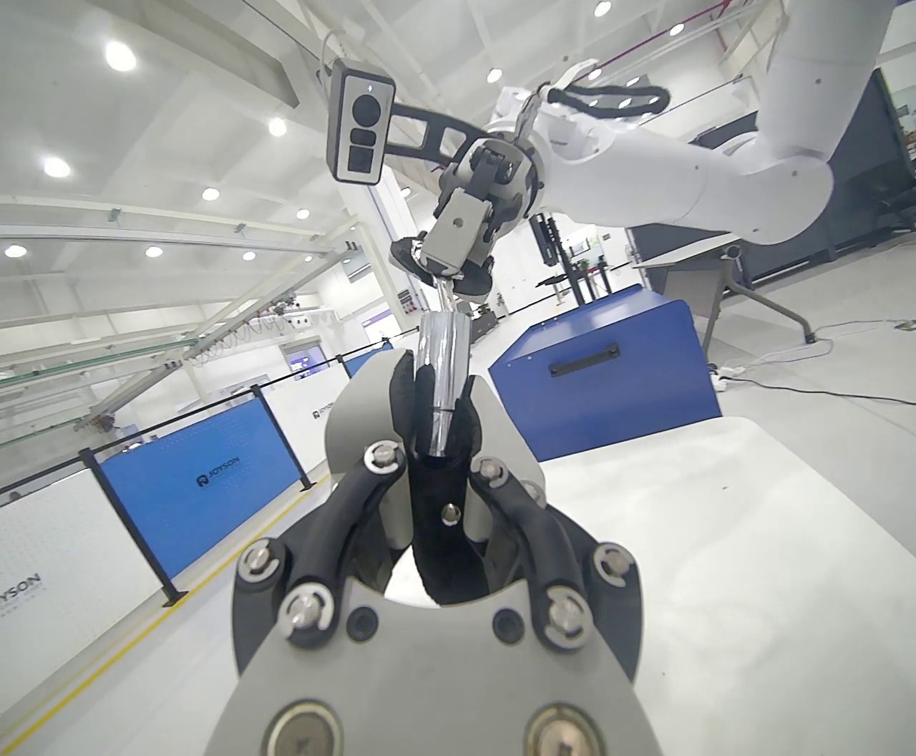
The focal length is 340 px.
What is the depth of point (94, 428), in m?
4.936
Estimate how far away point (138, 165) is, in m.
3.310
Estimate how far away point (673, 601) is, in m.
0.322
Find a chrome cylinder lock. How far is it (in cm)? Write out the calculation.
Pixel: (445, 359)
Endpoints: (438, 456), (444, 309)
Apparent span = sqrt((444 - 438)^2 + (456 - 309)^2) = 147 px
Real span: about 5.3 cm
Depth = focal length * real span / apparent span = 340 * 5.3 / 147 = 12.3 cm
